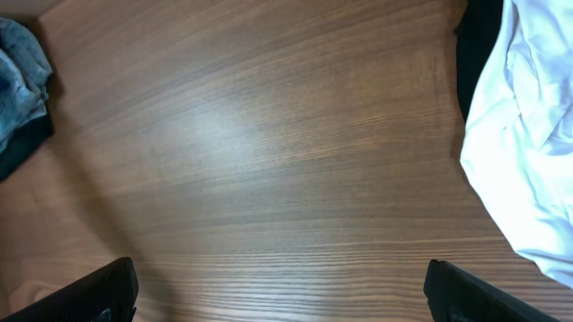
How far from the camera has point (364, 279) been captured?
39.4cm

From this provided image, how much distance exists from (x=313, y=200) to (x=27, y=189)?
0.696 m

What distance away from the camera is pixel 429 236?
356 millimetres

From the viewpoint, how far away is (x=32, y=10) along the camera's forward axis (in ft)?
1.885

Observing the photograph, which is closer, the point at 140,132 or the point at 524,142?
the point at 524,142

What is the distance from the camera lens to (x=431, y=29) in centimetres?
33.0

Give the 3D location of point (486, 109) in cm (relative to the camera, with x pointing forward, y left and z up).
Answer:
(30.6, -20.5, 5.3)

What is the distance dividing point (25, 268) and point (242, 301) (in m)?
0.630

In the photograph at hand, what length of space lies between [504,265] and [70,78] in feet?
2.502

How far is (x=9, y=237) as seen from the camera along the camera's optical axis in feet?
2.462

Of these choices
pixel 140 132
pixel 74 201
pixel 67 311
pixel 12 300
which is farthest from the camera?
pixel 12 300

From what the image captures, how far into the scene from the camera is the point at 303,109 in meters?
0.400

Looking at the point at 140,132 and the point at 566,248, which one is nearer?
the point at 566,248

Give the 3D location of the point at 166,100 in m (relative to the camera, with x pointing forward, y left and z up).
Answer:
(0.492, 0.195, 0.098)

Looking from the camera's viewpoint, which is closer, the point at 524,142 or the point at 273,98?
the point at 524,142

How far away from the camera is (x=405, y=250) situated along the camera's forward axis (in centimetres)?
36.9

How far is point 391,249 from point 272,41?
12.31 inches

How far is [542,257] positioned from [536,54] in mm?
201

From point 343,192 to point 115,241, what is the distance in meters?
0.469

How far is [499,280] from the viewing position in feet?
1.086

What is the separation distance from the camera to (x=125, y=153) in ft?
1.792

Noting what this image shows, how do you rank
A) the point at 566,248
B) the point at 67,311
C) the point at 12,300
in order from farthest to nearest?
the point at 12,300 → the point at 566,248 → the point at 67,311

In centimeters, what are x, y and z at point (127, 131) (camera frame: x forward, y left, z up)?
(53.7, 28.3, 5.2)
